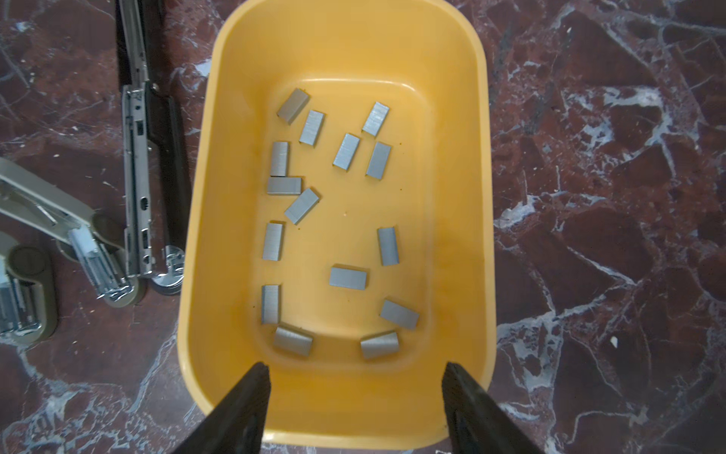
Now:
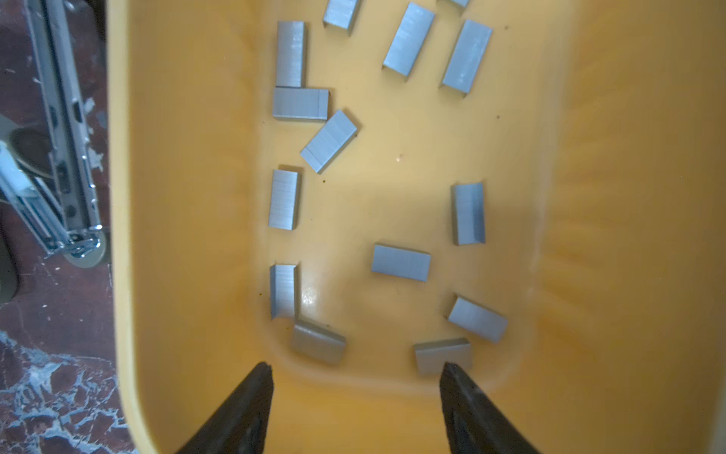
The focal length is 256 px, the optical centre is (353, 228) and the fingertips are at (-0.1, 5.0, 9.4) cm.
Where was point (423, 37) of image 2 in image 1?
[354, 150]
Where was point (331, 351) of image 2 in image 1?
[303, 346]
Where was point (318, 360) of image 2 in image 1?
[294, 354]
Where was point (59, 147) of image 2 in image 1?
[130, 224]
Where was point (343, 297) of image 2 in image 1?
[311, 305]
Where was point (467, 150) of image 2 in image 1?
[385, 210]
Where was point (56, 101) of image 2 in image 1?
[131, 198]
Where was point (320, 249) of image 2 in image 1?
[295, 273]
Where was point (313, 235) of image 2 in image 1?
[291, 263]
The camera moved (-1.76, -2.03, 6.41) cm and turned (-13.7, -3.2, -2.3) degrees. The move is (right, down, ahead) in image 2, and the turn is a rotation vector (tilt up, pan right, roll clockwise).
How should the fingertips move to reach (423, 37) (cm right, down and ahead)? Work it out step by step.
In image 1: (354, 150)
Lens distortion: small
With the camera's turn undone = (354, 150) rotated by (13.7, 3.2, 2.3) degrees = (374, 76)
Disparity in x = 374 - 423 = -49 px
Pixels from centre = 374 - 353 = 21 px
Depth = (focal length * move right - pixels from centre * move ahead) / disparity = (256 * (-1.76) - 21 * 6.41) / (-49) = (-450.56 - 134.61) / (-49) = -585.17 / (-49) = 11.9 cm
Right of the camera ≈ 3.3 cm
Down from the camera ≈ -8.3 cm
Offset = (right, down, depth) - fingertips = (3.3, -8.3, 11.9) - (-0.1, 5.0, 9.4) = (3.4, -13.3, 2.5) cm
If I closed now, would that point be between the fingertips? no
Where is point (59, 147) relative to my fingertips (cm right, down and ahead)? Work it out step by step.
In image 1: (130, 224)
Lens distortion: small
With the camera's turn undone = (130, 224) rotated by (13.7, 3.2, 2.3) degrees = (148, 154)
Disparity in x = 148 - 59 = 89 px
Pixels from centre = 148 - 353 = -205 px
Depth = (focal length * move right - pixels from centre * move ahead) / disparity = (256 * (-1.76) - (-205) * 6.41) / 89 = (-450.56 - (-1314.05)) / 89 = 863.49 / 89 = 9.7 cm
Right of the camera ≈ -11.2 cm
Down from the camera ≈ -2.9 cm
Offset = (right, down, depth) - fingertips = (-11.2, -2.9, 9.7) - (-0.1, 5.0, 9.4) = (-11.1, -7.9, 0.3) cm
If I closed now, would that point be between the fingertips? no
